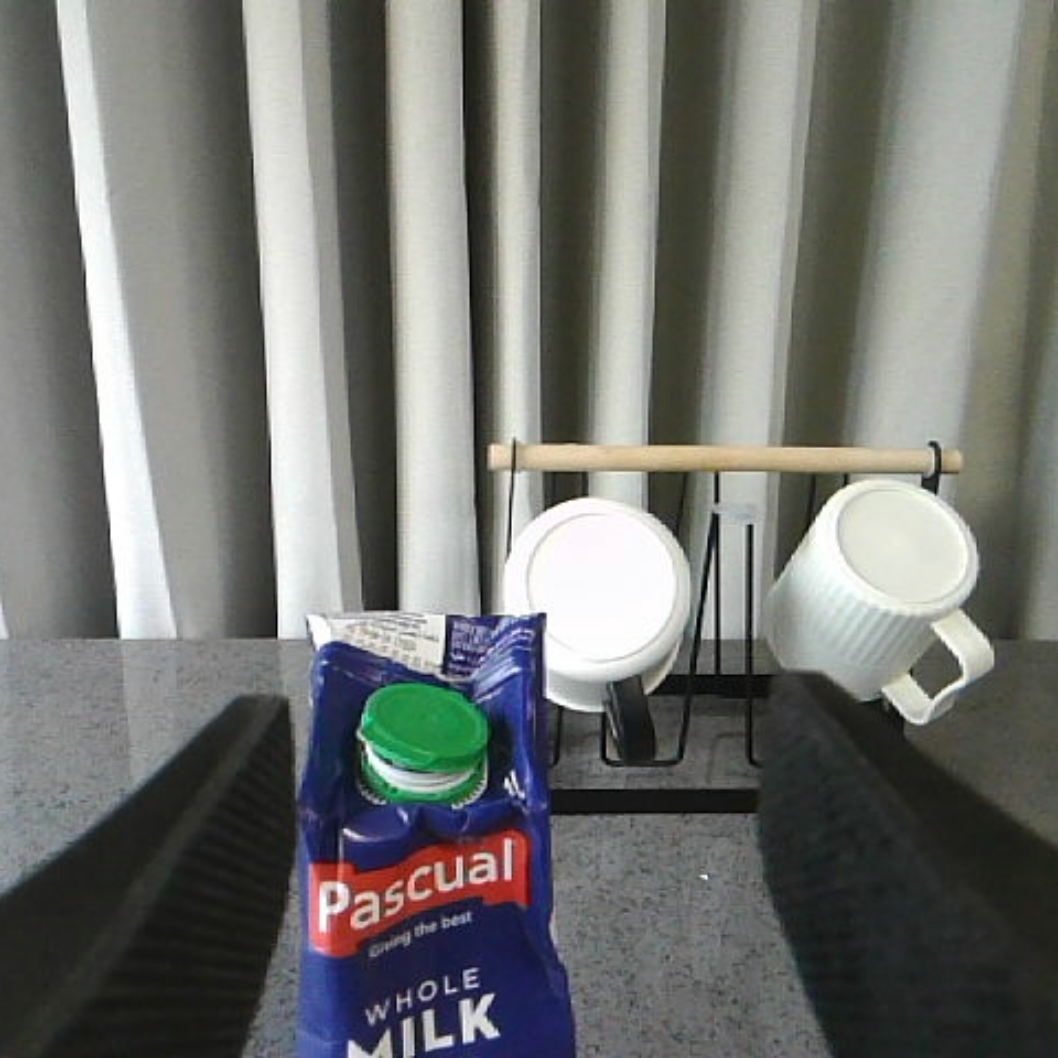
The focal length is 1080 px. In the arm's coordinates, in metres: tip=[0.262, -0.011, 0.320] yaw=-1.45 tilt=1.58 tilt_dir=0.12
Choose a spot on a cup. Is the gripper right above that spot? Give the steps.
Cup: at (878, 578)
Spot straight below the gripper: below the picture
Error right in the picture ≈ 0.160 m
Error up in the picture ≈ 0.348 m
Picture right, in the arm's axes = (cos(yaw), sin(yaw)) = (cos(-1.45), sin(-1.45)) = (0.121, -0.993)
Picture up, in the arm's axes = (-sin(yaw), cos(yaw)) = (0.993, 0.121)
Move = error right × picture right + error up × picture up = 0.160 × (0.121, -0.993) + 0.348 × (0.993, 0.121) = (0.365, -0.117) m
New position = tip + move = (0.262, -0.011) + (0.365, -0.117) = (0.627, -0.128) m
Distance to move = √(0.365² + (-0.117)²) = 0.383 m
Lined up (within 0.02 m)? 0.383 ≥ 0.02, so no
